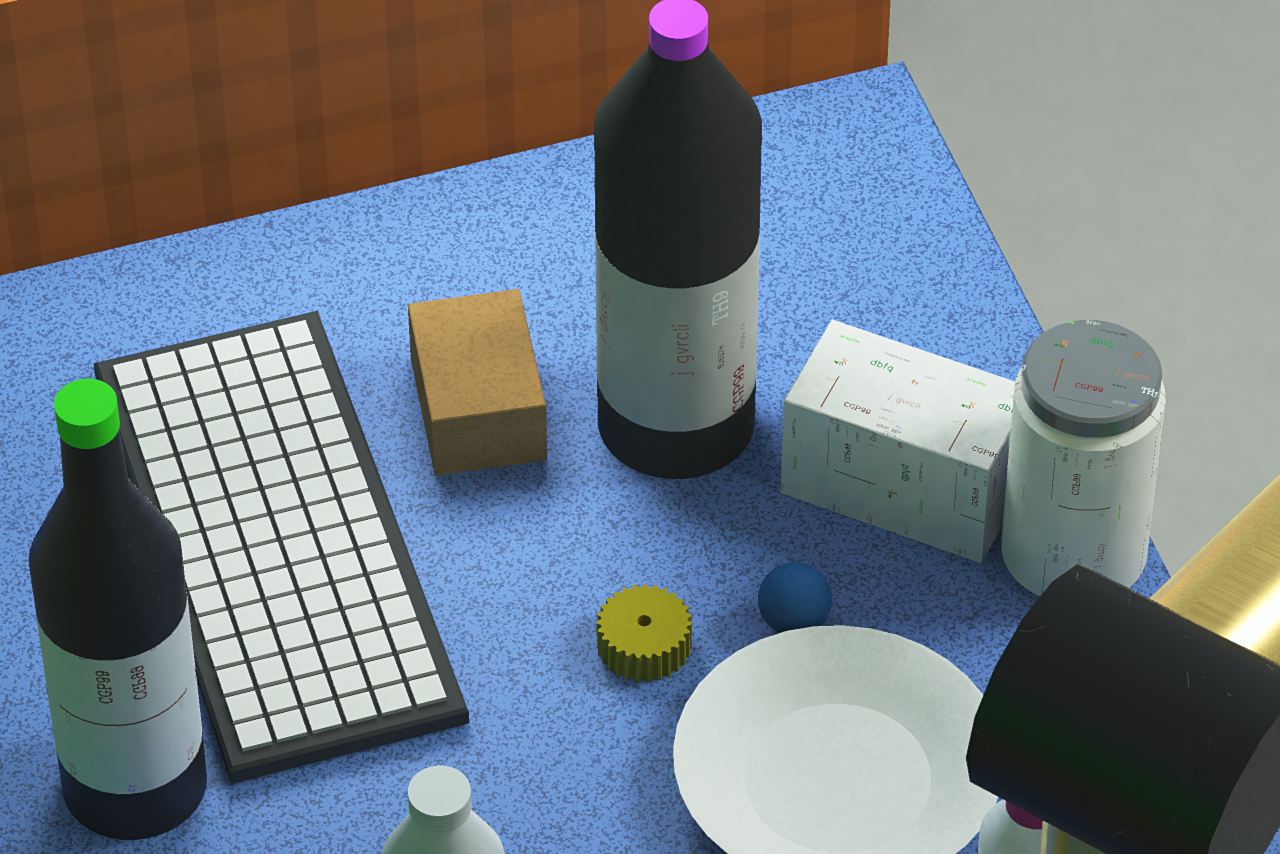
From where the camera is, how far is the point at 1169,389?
384.0 centimetres

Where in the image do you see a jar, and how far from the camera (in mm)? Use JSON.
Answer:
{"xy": [1083, 454], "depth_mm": 2581}

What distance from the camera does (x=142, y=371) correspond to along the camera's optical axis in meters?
2.770

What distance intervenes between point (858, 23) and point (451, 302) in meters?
0.374

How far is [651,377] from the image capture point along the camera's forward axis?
2.680 meters

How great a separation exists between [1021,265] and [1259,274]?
0.187 m

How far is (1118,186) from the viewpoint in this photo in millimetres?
3983

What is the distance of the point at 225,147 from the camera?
2899 mm

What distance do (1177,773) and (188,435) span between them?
0.932 m

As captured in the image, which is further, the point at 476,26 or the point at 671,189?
the point at 476,26

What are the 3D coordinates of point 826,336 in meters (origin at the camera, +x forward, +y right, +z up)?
(2.704, 0.102, 0.049)

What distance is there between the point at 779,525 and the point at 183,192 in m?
0.440

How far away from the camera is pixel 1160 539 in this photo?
3.741 m

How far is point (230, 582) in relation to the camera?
2671 mm

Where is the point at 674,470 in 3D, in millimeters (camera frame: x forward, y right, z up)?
(2735, 19, -24)

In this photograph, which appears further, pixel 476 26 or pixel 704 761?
pixel 476 26

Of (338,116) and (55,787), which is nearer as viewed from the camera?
(55,787)

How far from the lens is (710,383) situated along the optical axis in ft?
8.812

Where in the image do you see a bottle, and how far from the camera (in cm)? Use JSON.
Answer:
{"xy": [115, 635], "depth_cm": 245.2}
